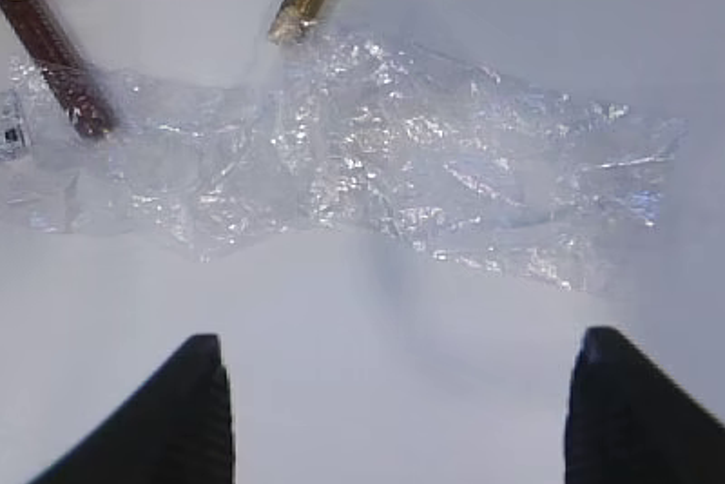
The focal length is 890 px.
The arm's lateral step to align the jaws with the plastic sheet at column 365, row 151 is 0.8 centimeters to the left.
Along the tool axis, the plastic sheet at column 365, row 151 sits beyond the tool tip by 22.9 centimeters.
